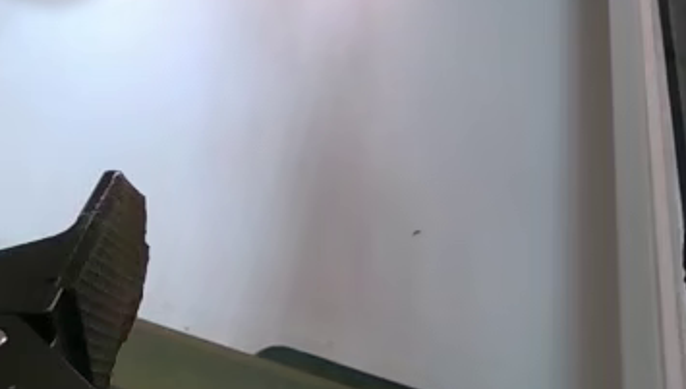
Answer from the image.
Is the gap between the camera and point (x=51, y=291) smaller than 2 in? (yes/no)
No.
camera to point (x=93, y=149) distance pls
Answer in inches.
22.4 in.
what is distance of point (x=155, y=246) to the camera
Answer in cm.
54.3 cm.
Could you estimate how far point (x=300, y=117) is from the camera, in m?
0.641 m.
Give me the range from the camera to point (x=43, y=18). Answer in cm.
61.6 cm.
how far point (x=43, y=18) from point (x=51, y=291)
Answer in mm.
554 mm.
